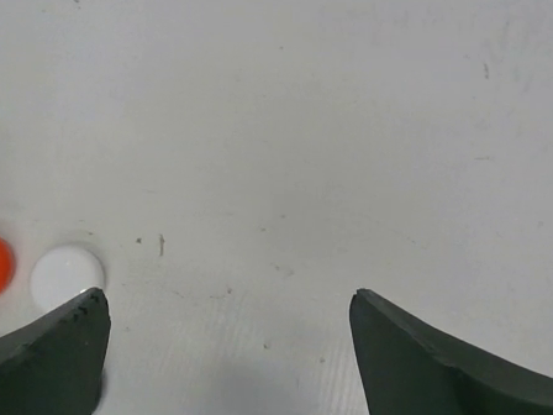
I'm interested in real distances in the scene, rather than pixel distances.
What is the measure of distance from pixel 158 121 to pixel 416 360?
0.295 meters

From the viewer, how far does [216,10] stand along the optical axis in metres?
0.385

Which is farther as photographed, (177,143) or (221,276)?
(177,143)

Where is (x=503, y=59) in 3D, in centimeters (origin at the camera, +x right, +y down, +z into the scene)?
(16.5, -10.7, 37.3)

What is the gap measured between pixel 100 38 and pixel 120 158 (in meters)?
0.105

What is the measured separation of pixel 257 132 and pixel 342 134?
6.1 cm

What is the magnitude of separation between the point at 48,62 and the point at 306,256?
0.251 metres

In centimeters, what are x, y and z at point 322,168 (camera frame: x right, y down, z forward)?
(3.2, -2.7, 34.5)

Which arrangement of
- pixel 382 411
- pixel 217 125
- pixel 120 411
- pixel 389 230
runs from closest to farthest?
pixel 382 411 < pixel 120 411 < pixel 389 230 < pixel 217 125

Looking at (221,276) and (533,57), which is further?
(533,57)

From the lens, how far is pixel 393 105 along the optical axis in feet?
1.183

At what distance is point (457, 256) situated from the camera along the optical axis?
1.073 ft

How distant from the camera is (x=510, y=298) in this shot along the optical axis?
1.047 feet

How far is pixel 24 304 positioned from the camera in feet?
1.022

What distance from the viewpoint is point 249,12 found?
0.384 metres

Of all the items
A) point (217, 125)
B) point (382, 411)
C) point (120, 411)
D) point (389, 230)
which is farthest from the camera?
point (217, 125)

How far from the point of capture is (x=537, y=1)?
388 mm

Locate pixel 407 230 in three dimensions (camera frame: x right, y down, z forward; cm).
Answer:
(8.8, 1.6, 33.2)

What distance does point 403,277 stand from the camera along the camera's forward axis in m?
0.322

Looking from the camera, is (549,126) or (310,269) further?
(549,126)

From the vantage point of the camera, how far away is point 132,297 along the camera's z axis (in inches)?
12.39

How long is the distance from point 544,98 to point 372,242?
166mm

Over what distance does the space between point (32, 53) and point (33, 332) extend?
34.0cm
